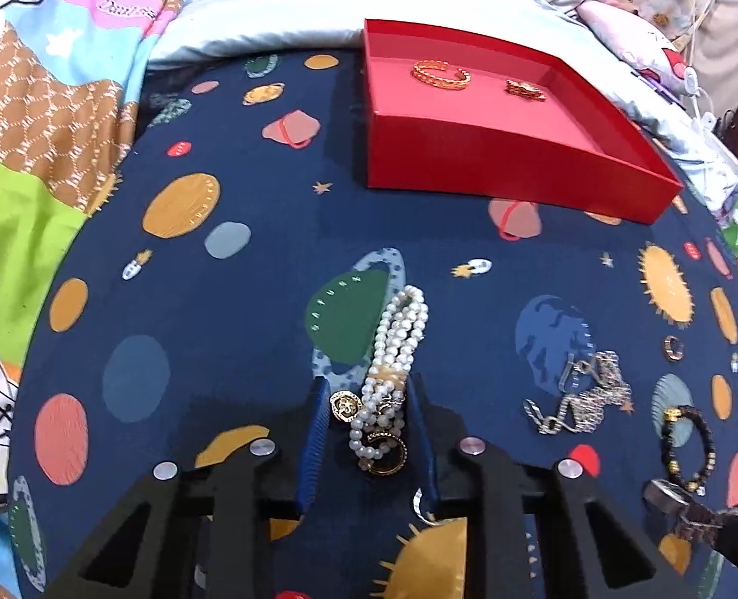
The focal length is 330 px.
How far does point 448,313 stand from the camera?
14.8 cm

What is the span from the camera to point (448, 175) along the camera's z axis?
0.562ft

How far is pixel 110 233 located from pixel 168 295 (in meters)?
0.079

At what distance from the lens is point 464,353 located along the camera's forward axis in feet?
0.457

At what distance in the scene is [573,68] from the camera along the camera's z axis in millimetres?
251

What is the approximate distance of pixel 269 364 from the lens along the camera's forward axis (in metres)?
0.131

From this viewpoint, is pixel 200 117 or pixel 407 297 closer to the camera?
pixel 407 297

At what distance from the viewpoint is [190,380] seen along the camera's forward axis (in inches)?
4.86

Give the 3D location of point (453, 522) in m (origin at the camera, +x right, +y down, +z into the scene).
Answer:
(0.033, 0.087, 0.104)

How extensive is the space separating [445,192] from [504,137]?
5.2cm

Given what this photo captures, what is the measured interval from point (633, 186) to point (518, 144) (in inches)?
4.12

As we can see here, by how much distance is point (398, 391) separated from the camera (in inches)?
4.83

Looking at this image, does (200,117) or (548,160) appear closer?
(548,160)

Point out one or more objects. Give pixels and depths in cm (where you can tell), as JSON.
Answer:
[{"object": "silver chain", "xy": [580, 392]}, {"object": "gold bangle", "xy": [442, 75]}, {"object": "pearl bracelet", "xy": [392, 368]}, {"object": "red tray", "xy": [499, 165], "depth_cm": 16.3}, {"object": "dark planet-print cloth", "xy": [236, 326], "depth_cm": 13.7}]

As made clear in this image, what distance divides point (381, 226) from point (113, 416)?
165 mm

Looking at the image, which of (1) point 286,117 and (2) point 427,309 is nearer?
(2) point 427,309

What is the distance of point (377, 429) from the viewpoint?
11.8 centimetres

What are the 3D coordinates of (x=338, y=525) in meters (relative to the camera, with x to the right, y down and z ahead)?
(-0.011, 0.084, 0.102)
